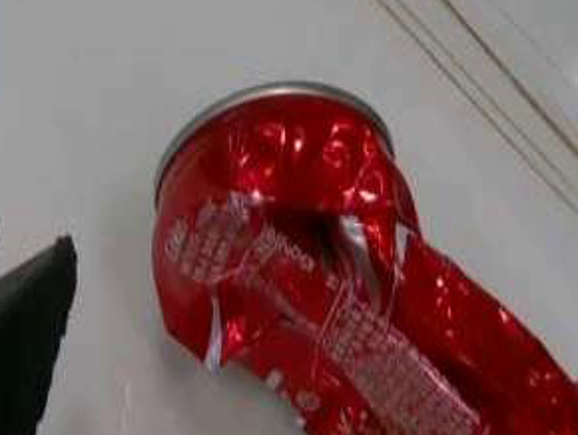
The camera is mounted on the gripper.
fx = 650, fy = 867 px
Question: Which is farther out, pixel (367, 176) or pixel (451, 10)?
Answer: pixel (451, 10)

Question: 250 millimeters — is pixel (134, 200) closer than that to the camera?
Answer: yes

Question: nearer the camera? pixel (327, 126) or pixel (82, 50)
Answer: pixel (327, 126)

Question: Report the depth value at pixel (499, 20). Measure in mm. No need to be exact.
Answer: 265

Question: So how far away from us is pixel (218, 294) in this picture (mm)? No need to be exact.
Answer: 130

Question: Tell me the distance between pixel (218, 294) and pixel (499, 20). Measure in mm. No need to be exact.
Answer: 182

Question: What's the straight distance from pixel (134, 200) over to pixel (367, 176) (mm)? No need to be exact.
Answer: 69

